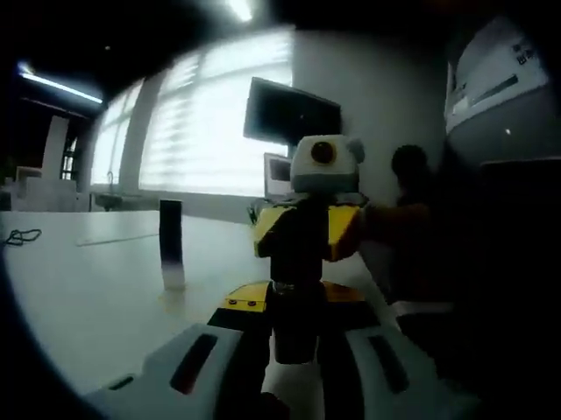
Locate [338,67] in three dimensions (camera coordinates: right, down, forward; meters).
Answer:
(0.434, -1.125, 1.202)

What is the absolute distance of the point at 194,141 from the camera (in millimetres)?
1495

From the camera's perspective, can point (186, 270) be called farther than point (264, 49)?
No

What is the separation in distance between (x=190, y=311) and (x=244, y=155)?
1335 millimetres

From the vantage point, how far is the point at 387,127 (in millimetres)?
1107

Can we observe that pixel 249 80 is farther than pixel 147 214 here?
Yes

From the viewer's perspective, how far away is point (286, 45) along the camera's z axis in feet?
4.399

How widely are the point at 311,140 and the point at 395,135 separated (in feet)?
4.071

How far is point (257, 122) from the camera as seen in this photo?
888mm

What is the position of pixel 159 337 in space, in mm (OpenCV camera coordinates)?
(-118, 125, 108)

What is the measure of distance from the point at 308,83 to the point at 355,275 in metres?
1.445

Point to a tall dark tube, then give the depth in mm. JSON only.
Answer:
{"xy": [170, 254], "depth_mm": 198}

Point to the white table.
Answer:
(97,297)

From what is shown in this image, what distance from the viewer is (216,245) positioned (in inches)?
18.64

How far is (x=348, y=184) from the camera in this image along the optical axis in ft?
0.591

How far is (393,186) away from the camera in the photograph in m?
1.090

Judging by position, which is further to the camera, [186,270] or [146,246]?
[146,246]

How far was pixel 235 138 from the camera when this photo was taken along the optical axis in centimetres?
140.7

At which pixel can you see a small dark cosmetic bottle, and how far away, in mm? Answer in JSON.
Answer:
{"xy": [294, 326], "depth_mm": 83}

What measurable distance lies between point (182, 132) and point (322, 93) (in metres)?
1.335
